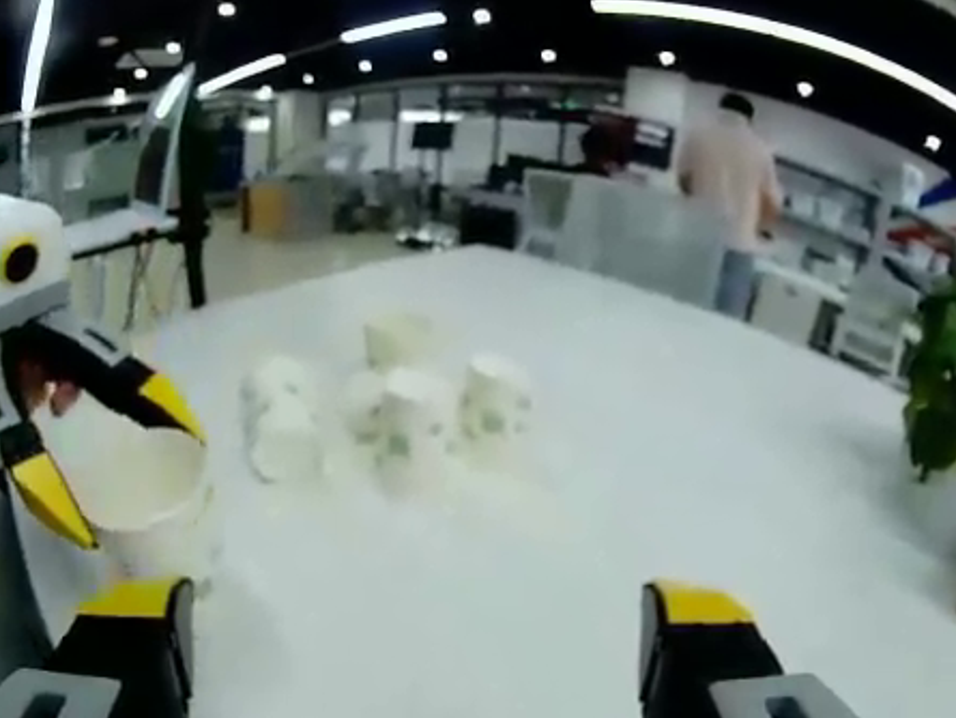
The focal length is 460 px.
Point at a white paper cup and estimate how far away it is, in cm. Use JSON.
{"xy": [400, 340], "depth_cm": 41.3}
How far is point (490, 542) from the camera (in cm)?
29.8
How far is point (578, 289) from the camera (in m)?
0.92
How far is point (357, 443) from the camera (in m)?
0.39
